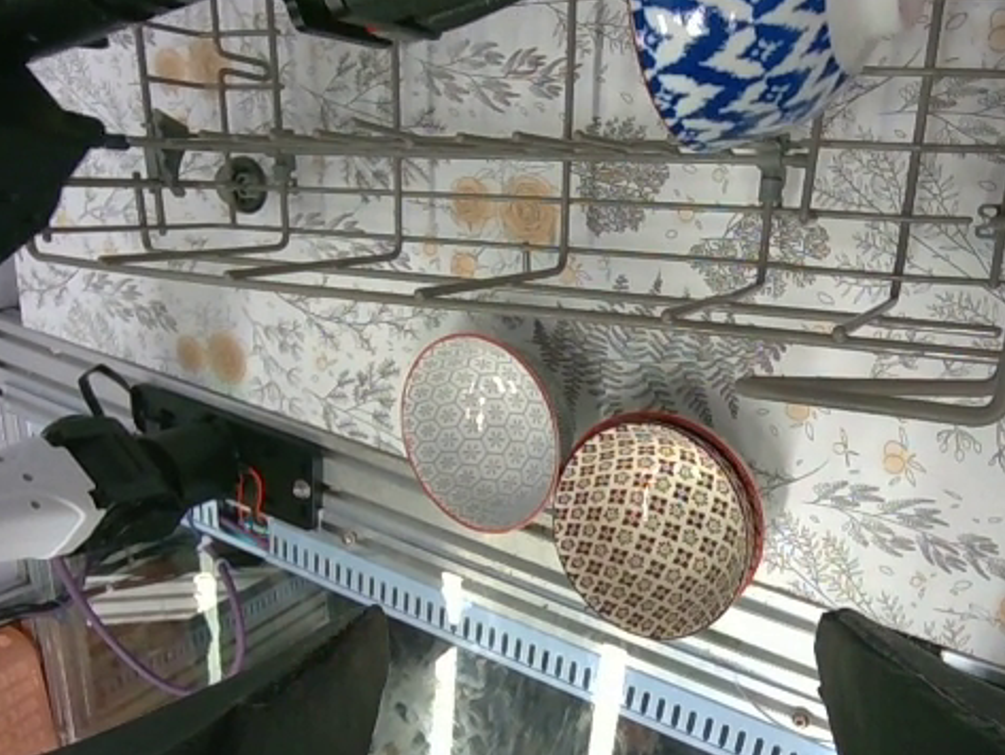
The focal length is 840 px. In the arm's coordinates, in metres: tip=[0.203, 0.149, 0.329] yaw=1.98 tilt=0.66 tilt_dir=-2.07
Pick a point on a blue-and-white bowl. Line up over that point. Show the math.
Blue-and-white bowl: pixel (751, 41)
Where the gripper would land: (875, 306)
Error right in the picture ≈ -0.011 m
Error up in the picture ≈ 0.098 m
Picture right, in the arm's axes = (cos(yaw), sin(yaw)) = (cos(1.98), sin(1.98)) = (-0.398, 0.917)
Picture up, in the arm's axes = (-sin(yaw), cos(yaw)) = (-0.917, -0.398)
Move = error right · picture right + error up · picture up = -0.011 · (-0.398, 0.917) + 0.098 · (-0.917, -0.398) = (-0.085, -0.049) m
Target = tip + move = (0.203, 0.149) + (-0.085, -0.049) = (0.118, 0.100) m
Distance to move = √((-0.085)² + (-0.049)²) = 0.098 m
Lined up to begin with (within 0.02 m)? 0.098 ≥ 0.02, so no
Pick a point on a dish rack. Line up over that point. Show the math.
Dish rack: pixel (831, 273)
Where the gripper would land: (875, 306)
Error right in the picture ≈ -0.024 m
Error up in the picture ≈ 0.014 m
Picture right, in the arm's axes = (cos(yaw), sin(yaw)) = (cos(1.98), sin(1.98)) = (-0.398, 0.917)
Picture up, in the arm's axes = (-sin(yaw), cos(yaw)) = (-0.917, -0.398)
Move = error right · picture right + error up · picture up = -0.024 · (-0.398, 0.917) + 0.014 · (-0.917, -0.398) = (-0.003, -0.028) m
Target = tip + move = (0.203, 0.149) + (-0.003, -0.028) = (0.200, 0.121) m
Distance to move = √((-0.003)² + (-0.028)²) = 0.028 m
Lined up to begin with (within 0.02 m)? 0.028 ≥ 0.02, so no
